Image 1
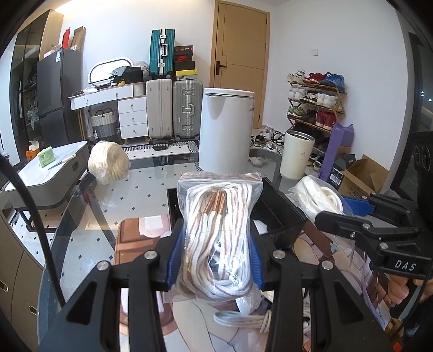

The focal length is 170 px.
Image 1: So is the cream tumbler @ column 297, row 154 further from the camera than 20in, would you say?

No

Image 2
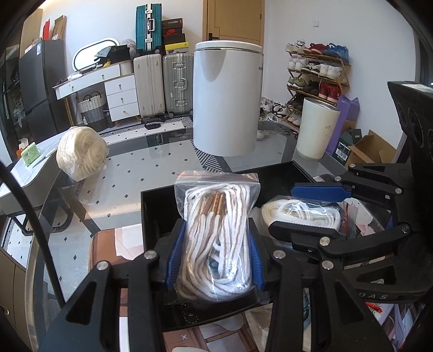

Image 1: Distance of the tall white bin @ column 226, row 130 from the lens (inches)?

14.9in

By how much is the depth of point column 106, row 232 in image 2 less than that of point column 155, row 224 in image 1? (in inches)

3.7in

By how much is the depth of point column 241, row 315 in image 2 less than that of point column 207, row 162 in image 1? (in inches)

12.7in

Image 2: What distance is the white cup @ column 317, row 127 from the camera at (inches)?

10.7in

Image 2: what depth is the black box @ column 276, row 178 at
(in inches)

7.2in

